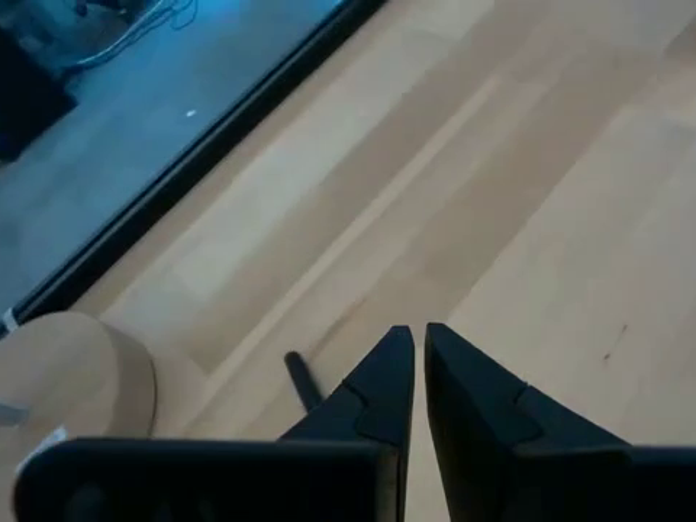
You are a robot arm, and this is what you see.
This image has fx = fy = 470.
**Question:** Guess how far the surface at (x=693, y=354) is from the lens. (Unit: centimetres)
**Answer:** about 21.3 cm

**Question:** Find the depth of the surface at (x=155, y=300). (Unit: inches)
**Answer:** about 13.5 in

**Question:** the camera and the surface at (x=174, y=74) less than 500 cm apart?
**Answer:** yep

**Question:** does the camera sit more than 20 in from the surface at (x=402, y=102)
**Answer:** nope

